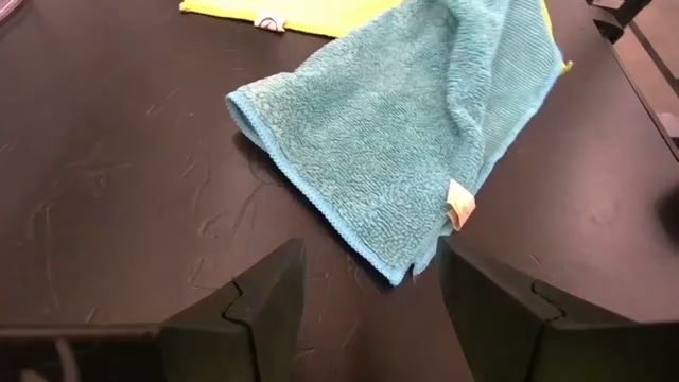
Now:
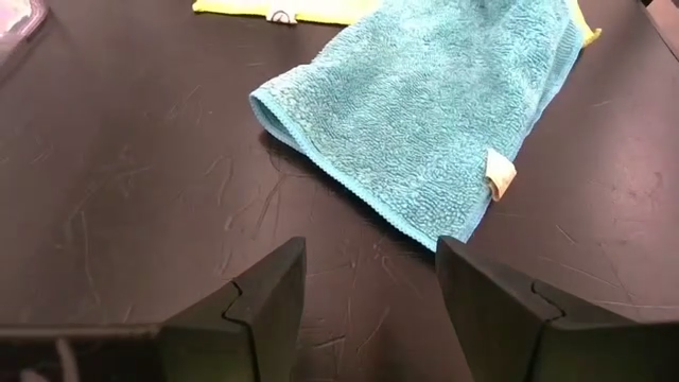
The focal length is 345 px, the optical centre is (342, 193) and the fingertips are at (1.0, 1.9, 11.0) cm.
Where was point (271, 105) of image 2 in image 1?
[244, 107]
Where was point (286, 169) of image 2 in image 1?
[265, 176]
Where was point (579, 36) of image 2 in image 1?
[556, 65]
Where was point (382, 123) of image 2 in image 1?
[354, 137]
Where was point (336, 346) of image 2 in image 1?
[305, 357]
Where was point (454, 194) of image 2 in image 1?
[410, 219]
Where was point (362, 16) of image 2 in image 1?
[350, 31]
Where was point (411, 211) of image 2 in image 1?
[365, 230]
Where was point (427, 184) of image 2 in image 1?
[386, 205]
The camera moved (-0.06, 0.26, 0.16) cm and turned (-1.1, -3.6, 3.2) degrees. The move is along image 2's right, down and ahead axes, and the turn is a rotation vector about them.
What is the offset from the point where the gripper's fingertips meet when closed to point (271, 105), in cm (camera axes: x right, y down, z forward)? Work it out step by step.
Match in image 1: (244, 107)
Lens distortion: small
Corrected for the turn = (244, 107) rotated by (1.1, 3.6, -3.2) degrees = (262, 106)
Shift in x = 262 - 271 = -9 px, too small to triangulate
Depth by eye ≈ 18.7 cm
Right of the camera = (x - centre x) · depth / focal length = (271 - 342) · 18.7 / 345 = -3.8 cm
Down from the camera = (y - centre y) · depth / focal length = (105 - 193) · 18.7 / 345 = -4.8 cm
From the fingertips = (right, down, depth) - fingertips = (-3.8, -4.8, 18.7) - (1.0, 1.9, 11.0) = (-4.8, -6.7, 7.7) cm
Between the fingers? no
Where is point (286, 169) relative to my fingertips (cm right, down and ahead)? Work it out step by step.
Match in image 1: (265, 176)
Lens distortion: small
Corrected for the turn = (265, 176) rotated by (1.1, 3.6, -3.2) degrees = (286, 173)
Shift in y = 173 - 169 = 4 px, too small to triangulate
Depth by eye ≈ 19.3 cm
Right of the camera = (x - centre x) · depth / focal length = (286 - 342) · 19.3 / 345 = -3.1 cm
Down from the camera = (y - centre y) · depth / focal length = (169 - 193) · 19.3 / 345 = -1.3 cm
From the fingertips = (right, down, depth) - fingertips = (-3.1, -1.3, 19.3) - (1.0, 1.9, 11.0) = (-4.1, -3.2, 8.3) cm
Between the fingers? no
